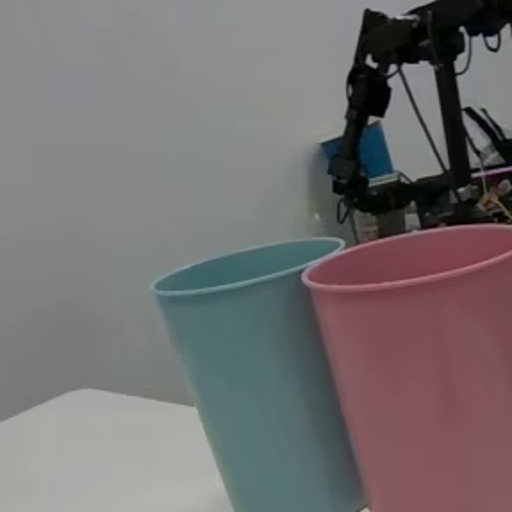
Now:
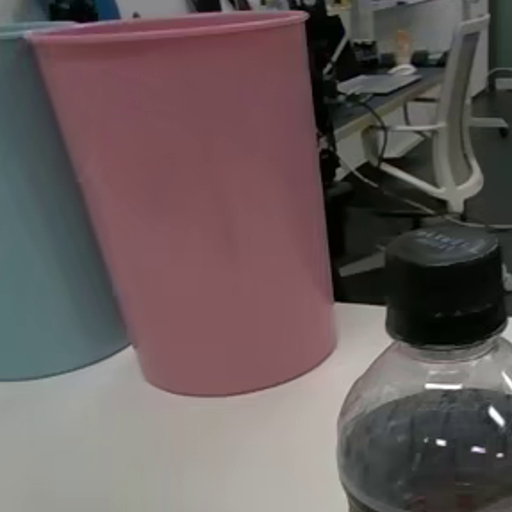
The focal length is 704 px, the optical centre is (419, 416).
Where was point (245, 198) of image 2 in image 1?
[468, 405]
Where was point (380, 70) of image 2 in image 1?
out of view
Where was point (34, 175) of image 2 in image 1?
[300, 372]
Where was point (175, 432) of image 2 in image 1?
out of view
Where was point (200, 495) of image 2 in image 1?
out of view
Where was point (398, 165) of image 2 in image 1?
out of view
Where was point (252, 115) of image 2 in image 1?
[477, 335]
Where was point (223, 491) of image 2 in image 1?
out of view
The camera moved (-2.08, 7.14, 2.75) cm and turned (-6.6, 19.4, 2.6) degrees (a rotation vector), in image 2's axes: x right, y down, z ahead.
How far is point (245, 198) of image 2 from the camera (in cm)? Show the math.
Same point in image 1: (468, 405)
Lens distortion: small
With the camera's turn undone = (468, 405) rotated by (6.6, -19.4, -2.6) degrees = (221, 324)
Shift in y = 324 - 198 = 126 px
Pixels from centre = 324 - 416 = -92 px
Depth = (focal length * move down - pixels from centre * move ahead) / shift = (704 * 7.14 - (-92) * 2.75) / 126 = (5026.56 - (-253)) / 126 = 5279.56 / 126 = 41.9 cm
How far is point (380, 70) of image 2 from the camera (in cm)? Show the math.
Same point in image 1: out of view, so can't triangulate
Estimated depth ~ 273.3 cm
